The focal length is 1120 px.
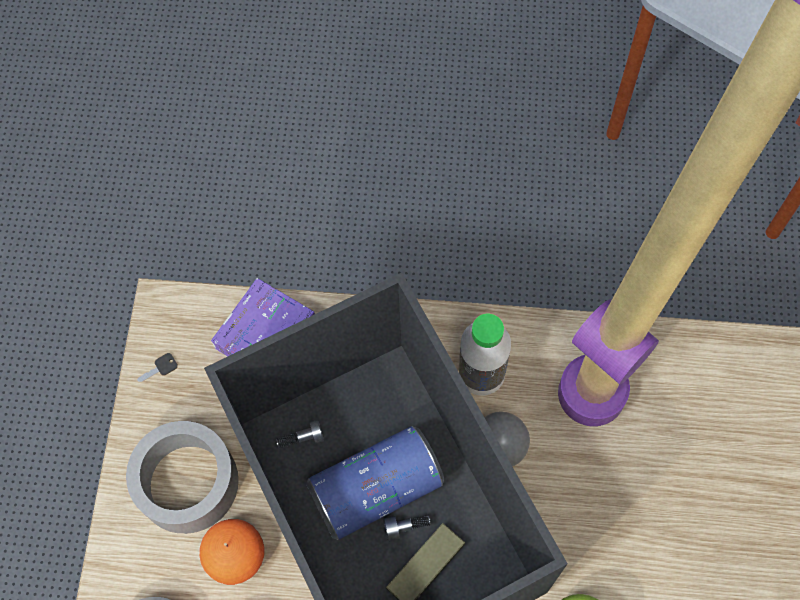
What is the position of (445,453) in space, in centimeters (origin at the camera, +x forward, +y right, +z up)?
(114.3, 4.6, -15.6)

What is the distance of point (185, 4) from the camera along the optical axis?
2489 mm

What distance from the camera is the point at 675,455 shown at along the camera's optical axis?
1140 millimetres

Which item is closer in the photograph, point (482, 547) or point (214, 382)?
point (214, 382)

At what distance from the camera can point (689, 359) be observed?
1180 millimetres

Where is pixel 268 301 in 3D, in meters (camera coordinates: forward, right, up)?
(1.184, -0.139, -0.002)

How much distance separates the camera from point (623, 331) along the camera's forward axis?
0.966m

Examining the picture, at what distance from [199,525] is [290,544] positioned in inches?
7.39

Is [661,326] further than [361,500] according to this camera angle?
Yes

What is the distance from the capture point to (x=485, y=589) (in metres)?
1.090

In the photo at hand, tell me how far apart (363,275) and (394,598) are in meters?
1.190

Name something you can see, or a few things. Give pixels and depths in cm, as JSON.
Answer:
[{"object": "bottle", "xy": [484, 354], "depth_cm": 107.4}]

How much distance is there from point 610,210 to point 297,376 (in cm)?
129.5

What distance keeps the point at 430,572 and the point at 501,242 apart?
1239 millimetres

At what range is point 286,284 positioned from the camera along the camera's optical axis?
2224 mm

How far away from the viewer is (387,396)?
116.8 centimetres

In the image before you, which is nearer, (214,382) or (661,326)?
(214,382)

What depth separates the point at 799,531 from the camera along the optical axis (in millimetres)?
1109
